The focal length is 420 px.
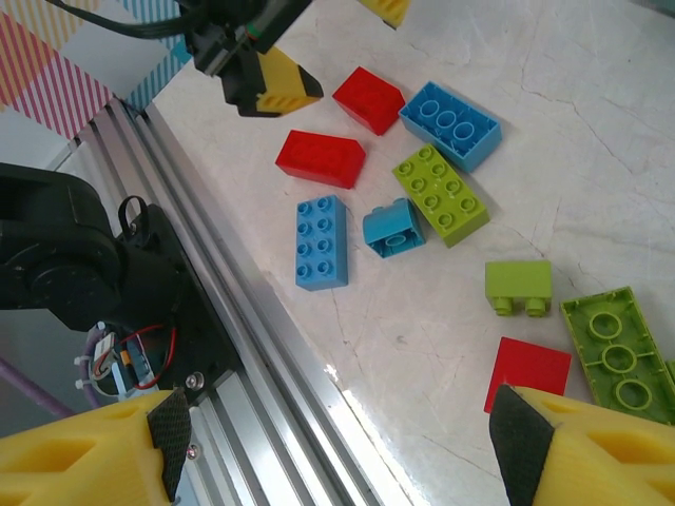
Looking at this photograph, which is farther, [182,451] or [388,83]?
[388,83]

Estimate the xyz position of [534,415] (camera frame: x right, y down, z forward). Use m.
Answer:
(0.037, 0.029, 0.074)

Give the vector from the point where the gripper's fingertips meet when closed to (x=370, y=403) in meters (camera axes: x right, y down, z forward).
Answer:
(0.022, 0.058, 0.165)

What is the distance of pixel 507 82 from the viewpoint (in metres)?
0.28

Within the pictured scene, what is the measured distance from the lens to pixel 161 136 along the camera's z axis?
0.45 m

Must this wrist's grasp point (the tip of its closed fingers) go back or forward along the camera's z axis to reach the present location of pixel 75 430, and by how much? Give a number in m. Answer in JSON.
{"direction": "back", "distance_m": 0.022}

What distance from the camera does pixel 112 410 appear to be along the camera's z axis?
0.08 metres

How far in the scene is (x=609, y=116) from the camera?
0.25 meters

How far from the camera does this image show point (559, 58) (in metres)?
0.27

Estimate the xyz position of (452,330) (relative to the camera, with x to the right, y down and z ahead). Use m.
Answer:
(0.073, 0.046, 0.249)

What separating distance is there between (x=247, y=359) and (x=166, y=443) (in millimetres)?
229

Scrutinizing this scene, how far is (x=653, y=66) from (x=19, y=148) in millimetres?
631

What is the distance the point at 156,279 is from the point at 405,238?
0.19 meters

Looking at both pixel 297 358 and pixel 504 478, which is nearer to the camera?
pixel 504 478

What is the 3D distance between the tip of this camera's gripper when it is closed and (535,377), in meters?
0.14

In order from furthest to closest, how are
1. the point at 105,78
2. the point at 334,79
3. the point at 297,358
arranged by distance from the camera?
1. the point at 105,78
2. the point at 334,79
3. the point at 297,358

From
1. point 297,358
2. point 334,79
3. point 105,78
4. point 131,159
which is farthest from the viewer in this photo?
point 105,78

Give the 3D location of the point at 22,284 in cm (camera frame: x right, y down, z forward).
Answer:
(-17.7, 1.7, 23.4)

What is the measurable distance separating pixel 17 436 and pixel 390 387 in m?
0.21

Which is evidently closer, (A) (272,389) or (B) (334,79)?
(A) (272,389)

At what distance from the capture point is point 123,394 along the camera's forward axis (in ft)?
1.15

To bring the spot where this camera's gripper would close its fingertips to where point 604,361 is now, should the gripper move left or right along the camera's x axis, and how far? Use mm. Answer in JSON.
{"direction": "right", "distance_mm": 126}

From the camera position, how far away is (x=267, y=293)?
0.32 metres

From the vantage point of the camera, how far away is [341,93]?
1.053 ft

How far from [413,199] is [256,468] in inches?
8.17

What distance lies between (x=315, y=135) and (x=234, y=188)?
0.10 m

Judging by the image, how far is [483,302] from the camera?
0.809ft
